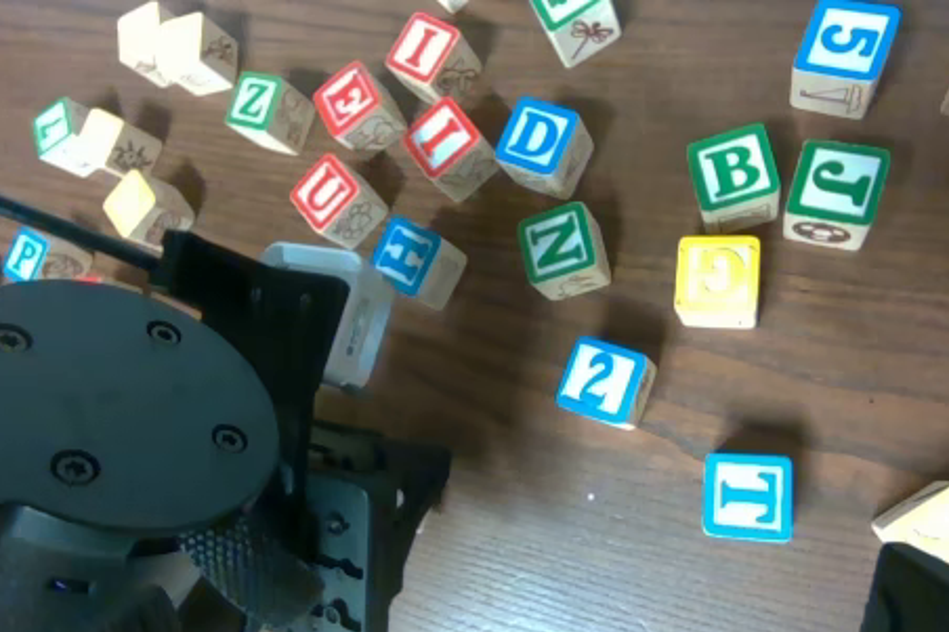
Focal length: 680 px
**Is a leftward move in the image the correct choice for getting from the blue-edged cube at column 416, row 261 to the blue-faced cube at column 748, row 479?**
No.

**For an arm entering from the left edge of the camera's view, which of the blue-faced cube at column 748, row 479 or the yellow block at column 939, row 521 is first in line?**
The blue-faced cube.

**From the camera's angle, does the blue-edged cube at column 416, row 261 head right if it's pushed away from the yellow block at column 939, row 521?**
No.

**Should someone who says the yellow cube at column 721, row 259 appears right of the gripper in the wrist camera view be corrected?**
No.

